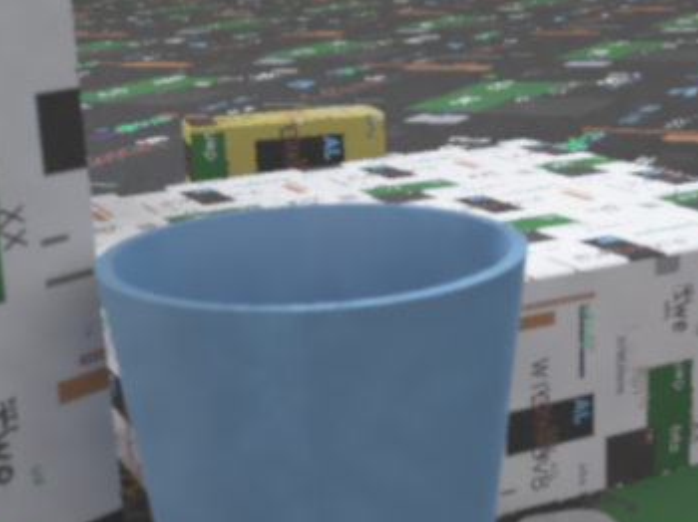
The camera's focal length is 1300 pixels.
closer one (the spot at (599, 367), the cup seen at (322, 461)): The cup seen at (322, 461).
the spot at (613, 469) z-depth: 36.2 centimetres.
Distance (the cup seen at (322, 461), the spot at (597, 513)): 14.5 centimetres.
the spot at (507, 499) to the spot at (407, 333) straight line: 14.8 centimetres.
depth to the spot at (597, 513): 34.1 centimetres.
